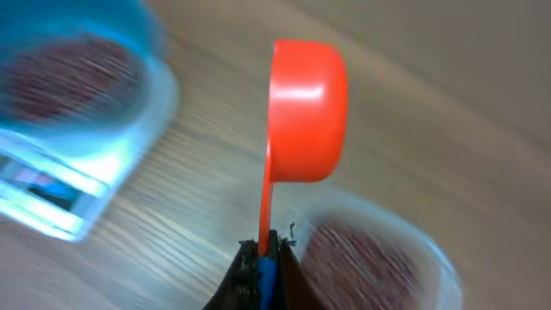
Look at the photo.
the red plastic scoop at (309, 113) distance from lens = 10 centimeters
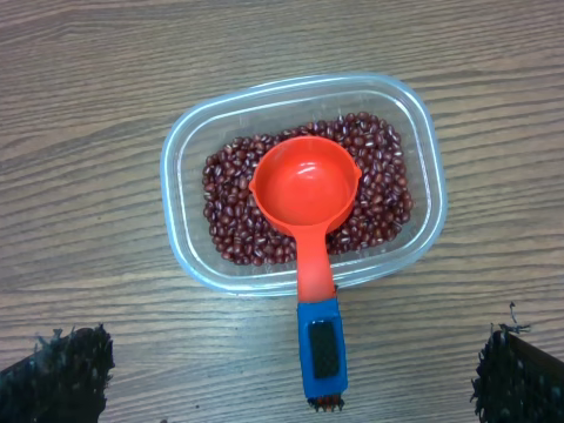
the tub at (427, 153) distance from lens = 21 centimeters
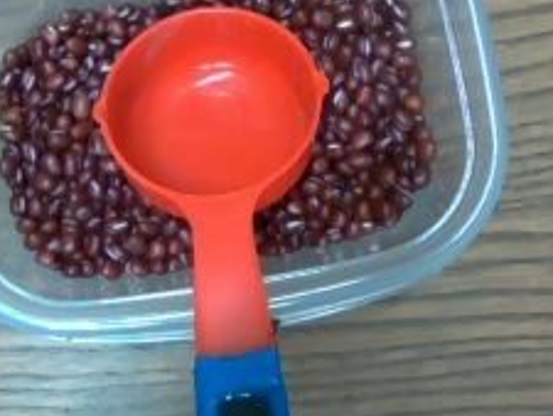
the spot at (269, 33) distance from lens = 24 centimeters
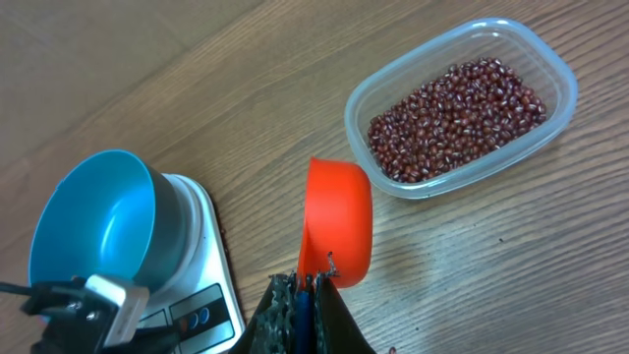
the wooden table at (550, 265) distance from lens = 25 centimeters
